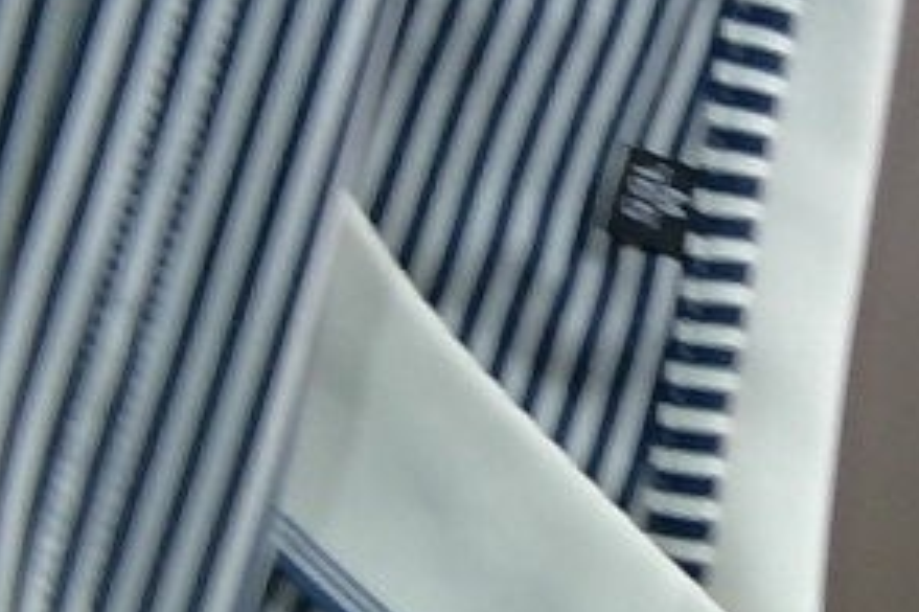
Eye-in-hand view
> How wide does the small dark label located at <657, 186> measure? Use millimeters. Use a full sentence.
The real-world width of the small dark label located at <657, 186> is close to 12 millimetres.
